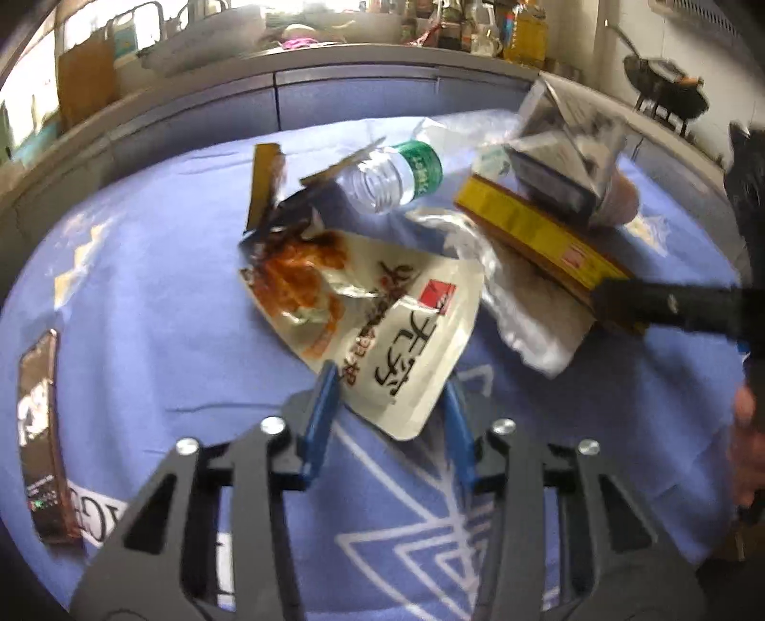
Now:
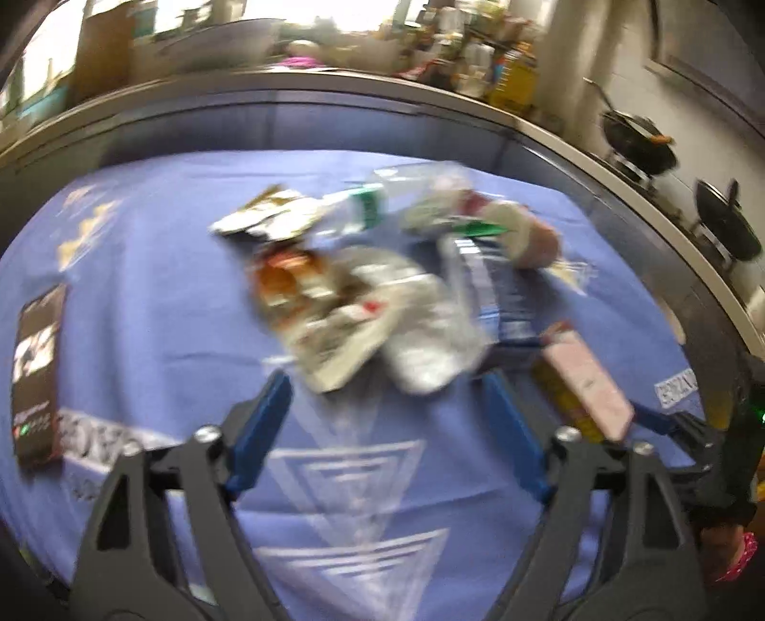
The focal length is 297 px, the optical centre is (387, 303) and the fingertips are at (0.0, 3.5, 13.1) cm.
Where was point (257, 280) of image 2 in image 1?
[266, 291]
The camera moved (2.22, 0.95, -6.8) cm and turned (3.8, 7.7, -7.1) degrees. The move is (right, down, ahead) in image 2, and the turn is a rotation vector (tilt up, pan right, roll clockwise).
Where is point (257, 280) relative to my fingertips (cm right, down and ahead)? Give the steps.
In image 1: (266, 291)
Lens distortion: too large to triangulate
Depth ≈ 20.8 cm
Right of the camera ≈ -9.8 cm
Down from the camera ≈ -1.8 cm
Offset = (right, down, depth) - fingertips = (-9.8, -1.8, 20.8) - (0.0, 3.5, 13.1) = (-9.8, -5.3, 7.7) cm
Would closing now pinch that exact spot? no
